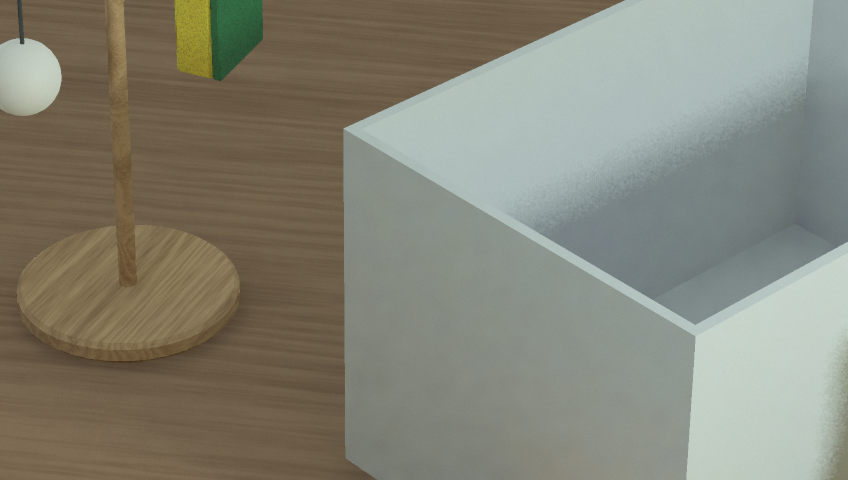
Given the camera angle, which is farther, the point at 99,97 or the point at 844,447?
the point at 99,97

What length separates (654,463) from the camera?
5.349 feet

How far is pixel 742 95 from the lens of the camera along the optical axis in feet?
6.418

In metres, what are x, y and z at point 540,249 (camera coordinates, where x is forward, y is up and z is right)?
(1.636, -0.005, 0.059)

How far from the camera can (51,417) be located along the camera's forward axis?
1879 mm

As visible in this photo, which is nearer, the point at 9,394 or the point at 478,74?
the point at 478,74

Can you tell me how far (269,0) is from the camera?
90.53 inches

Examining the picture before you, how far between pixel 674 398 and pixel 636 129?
331mm

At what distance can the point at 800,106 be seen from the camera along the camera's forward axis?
2.004 m

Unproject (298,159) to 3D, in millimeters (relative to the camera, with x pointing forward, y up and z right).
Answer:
(2120, 53, -82)

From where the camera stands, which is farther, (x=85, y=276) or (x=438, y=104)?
(x=85, y=276)

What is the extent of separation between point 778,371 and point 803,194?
420 mm

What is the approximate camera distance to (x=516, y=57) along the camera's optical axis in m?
1.793

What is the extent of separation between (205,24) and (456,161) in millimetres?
225

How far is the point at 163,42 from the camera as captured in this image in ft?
7.375

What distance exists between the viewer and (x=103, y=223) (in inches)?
80.83

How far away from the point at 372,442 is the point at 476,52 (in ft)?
1.606

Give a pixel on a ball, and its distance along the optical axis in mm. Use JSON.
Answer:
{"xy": [27, 77], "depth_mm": 1766}
